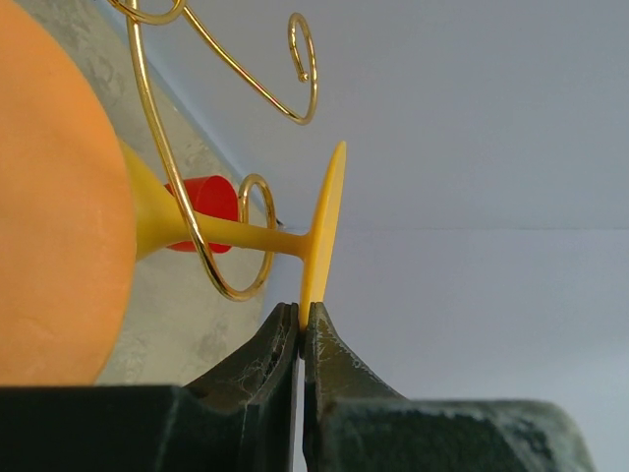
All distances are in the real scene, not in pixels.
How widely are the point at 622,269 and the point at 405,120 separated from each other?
520 millimetres

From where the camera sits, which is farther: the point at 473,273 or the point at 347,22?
the point at 473,273

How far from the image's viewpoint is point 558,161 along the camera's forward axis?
650mm

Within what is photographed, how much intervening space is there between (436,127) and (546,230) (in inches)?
15.44

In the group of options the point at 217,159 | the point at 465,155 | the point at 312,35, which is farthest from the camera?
the point at 217,159

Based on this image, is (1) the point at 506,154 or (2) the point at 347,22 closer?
(2) the point at 347,22

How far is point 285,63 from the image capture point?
56.3 centimetres

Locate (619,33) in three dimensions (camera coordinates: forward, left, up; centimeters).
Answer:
(44.5, -33.0, 21.8)

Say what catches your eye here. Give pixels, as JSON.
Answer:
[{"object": "yellow wine glass", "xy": [323, 226]}, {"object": "wine glass rack", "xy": [166, 167]}]

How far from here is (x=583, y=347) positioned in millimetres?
728

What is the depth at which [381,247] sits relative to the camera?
933mm

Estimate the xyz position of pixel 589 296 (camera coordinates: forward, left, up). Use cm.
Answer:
(76.3, -51.0, -11.2)

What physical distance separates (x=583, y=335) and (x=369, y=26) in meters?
0.65

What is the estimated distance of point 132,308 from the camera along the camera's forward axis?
55.6 centimetres

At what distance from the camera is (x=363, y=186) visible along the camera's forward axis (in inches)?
31.71

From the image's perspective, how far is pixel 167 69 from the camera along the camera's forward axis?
61.0cm

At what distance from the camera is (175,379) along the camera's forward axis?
2.091 ft

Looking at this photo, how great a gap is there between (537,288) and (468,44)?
20.23 inches
